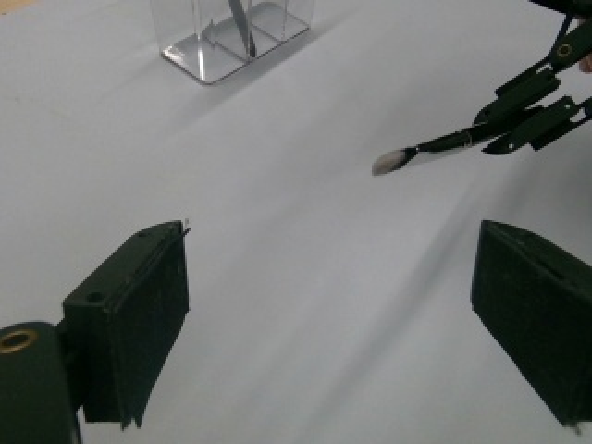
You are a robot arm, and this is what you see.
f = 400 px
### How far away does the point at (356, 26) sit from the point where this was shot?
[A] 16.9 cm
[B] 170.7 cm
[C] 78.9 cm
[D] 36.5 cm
[D] 36.5 cm

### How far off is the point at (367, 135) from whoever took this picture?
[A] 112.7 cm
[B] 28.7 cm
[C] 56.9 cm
[B] 28.7 cm

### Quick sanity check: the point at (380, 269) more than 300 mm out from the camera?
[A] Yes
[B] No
[B] No

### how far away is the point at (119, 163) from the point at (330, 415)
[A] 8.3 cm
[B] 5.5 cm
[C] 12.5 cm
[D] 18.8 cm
[D] 18.8 cm

